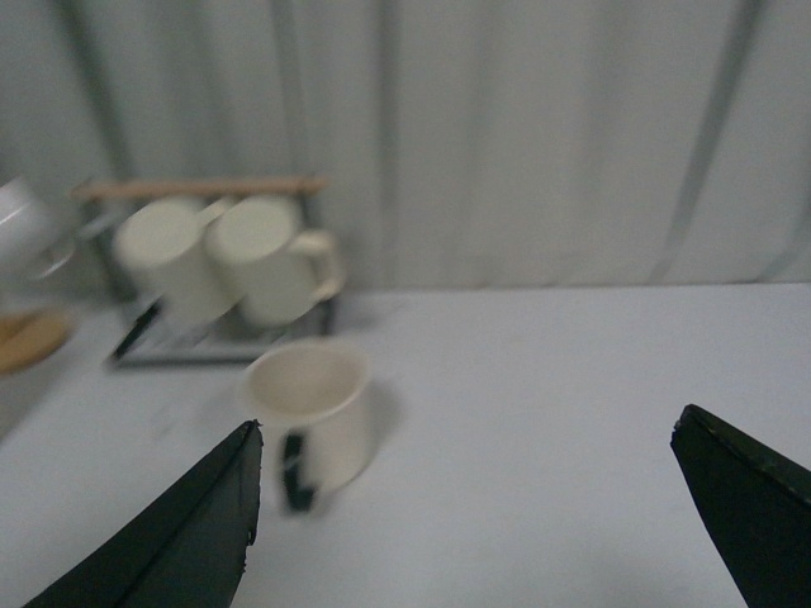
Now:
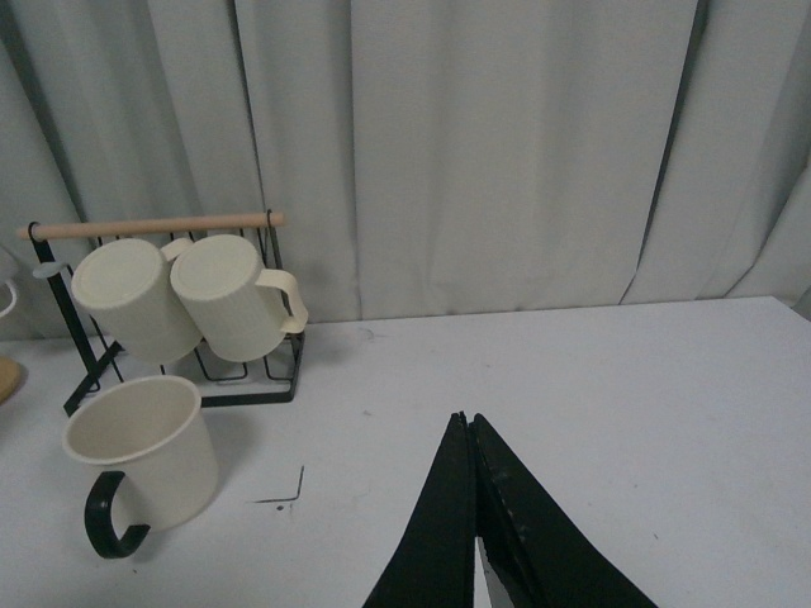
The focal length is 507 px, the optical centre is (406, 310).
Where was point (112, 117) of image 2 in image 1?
[157, 79]
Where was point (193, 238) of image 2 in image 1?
[232, 201]
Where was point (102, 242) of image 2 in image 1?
[148, 202]
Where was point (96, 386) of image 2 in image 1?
[137, 343]
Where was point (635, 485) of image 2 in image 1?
[657, 464]
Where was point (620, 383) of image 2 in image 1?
[648, 363]
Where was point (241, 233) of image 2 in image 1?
[278, 199]
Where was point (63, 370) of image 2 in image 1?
[107, 325]
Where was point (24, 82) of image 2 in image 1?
[75, 44]
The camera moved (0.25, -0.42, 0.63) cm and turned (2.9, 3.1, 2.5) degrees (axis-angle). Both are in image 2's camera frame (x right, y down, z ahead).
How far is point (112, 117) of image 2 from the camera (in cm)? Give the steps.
Match in image 1: (157, 79)
Lens distortion: small
Without the rotation = (157, 79) rotated by (-2.9, -3.1, -2.5) degrees = (118, 115)
Disparity in x = 118 − 112 = 6 px, too small to triangulate
Depth ≈ 46.0 cm
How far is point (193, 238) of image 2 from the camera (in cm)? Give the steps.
Match in image 1: (232, 201)
Lens distortion: small
Without the rotation = (232, 201) rotated by (-2.9, -3.1, -2.5) degrees = (198, 234)
Disparity in x = 198 − 193 = 5 px, too small to triangulate
Depth ≈ 51.6 cm
